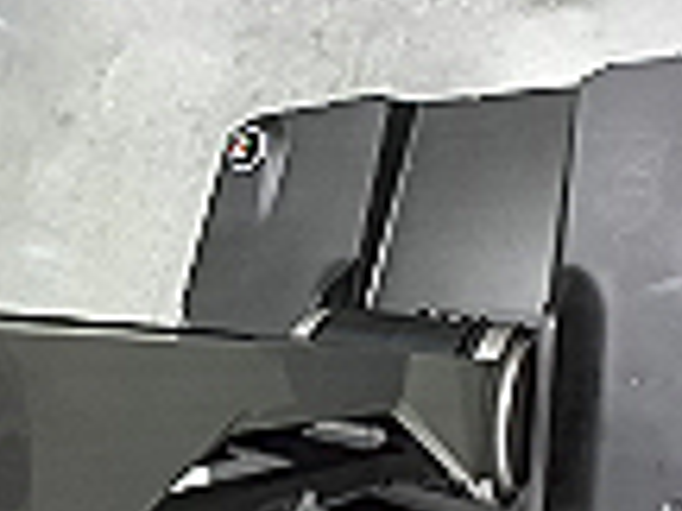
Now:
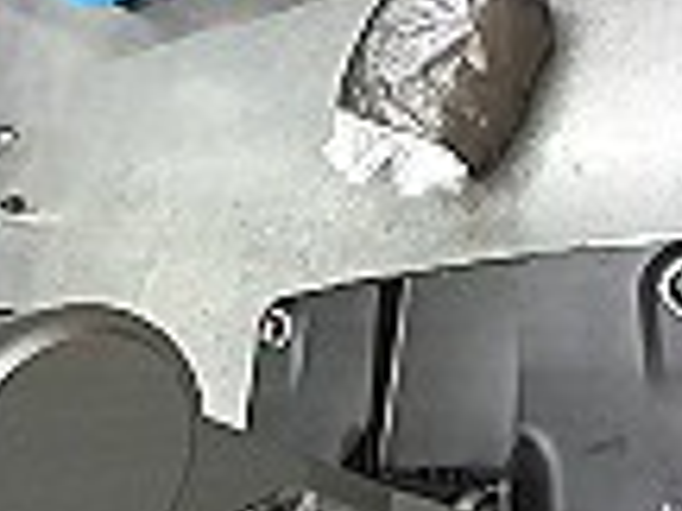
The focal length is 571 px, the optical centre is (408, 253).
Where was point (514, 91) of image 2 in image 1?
out of view
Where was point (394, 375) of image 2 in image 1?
[396, 208]
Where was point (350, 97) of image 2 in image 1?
out of view
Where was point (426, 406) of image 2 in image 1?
[432, 245]
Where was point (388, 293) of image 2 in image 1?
[399, 114]
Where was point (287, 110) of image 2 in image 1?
out of view
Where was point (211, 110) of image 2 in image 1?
out of view
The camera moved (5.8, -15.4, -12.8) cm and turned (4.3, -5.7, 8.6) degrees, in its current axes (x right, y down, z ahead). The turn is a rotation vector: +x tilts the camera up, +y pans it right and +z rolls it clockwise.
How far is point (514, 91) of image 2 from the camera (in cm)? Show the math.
Same point in image 1: out of view, so can't triangulate
Depth ≈ 85.9 cm
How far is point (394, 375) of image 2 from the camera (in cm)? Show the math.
Same point in image 1: (396, 208)
Lens distortion: small
Corrected for the turn = (396, 208) rotated by (-4.3, 5.7, -8.6) degrees = (449, 249)
Disparity in y = 249 − 375 = -126 px
Pixels from centre = 249 − 253 = -4 px
Depth = (focal length × move down − pixels from centre × move ahead) / disparity = (571 × (-15.4) − (-4) × (-12.8)) / (-126) = (-8793.4 − 51.2) / (-126) = -8844.6 / (-126) = 70.2 cm
